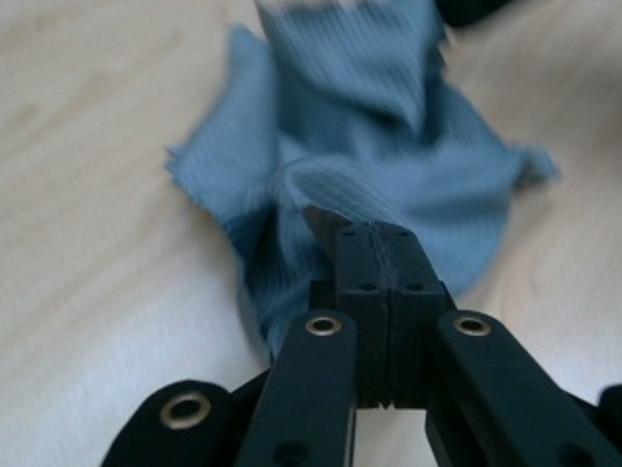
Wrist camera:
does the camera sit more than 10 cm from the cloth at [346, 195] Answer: yes
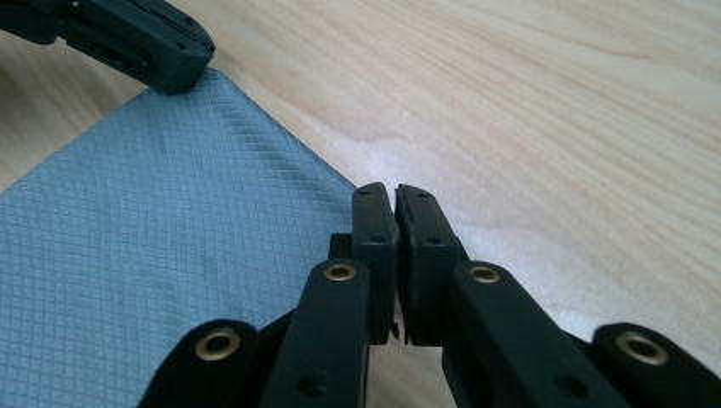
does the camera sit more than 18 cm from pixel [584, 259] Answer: no
